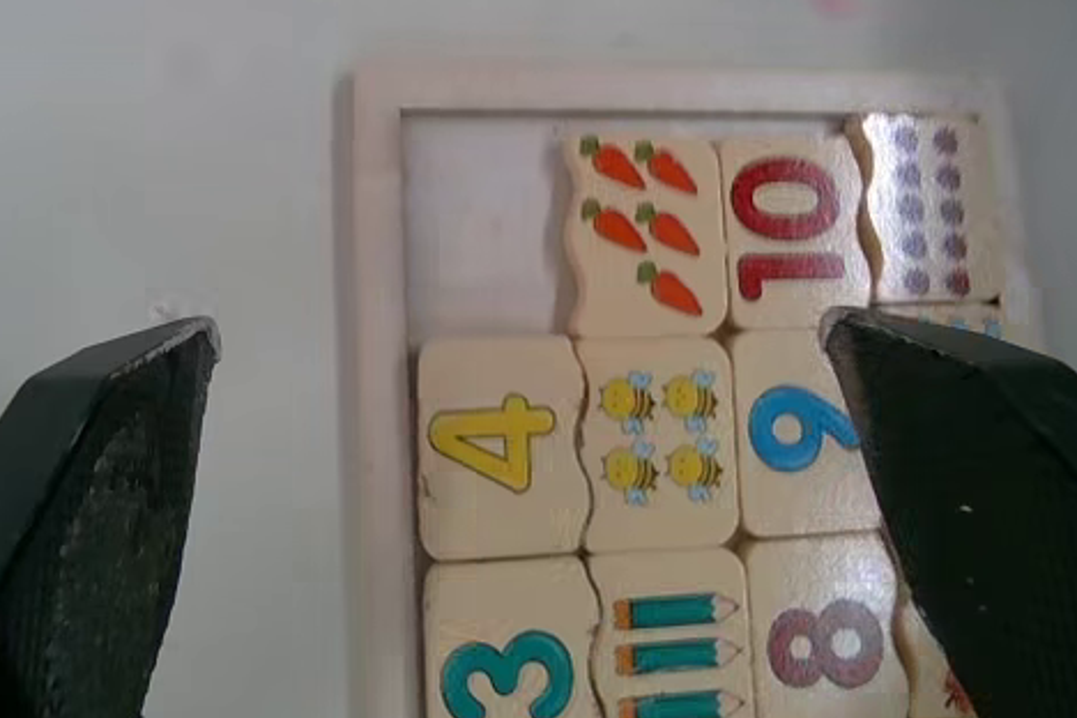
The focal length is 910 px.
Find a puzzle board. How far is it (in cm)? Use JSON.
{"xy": [640, 597], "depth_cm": 14.9}
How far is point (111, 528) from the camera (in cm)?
7.2
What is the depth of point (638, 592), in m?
0.149
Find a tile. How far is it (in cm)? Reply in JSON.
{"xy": [514, 716], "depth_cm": 14.2}
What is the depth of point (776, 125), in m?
0.168
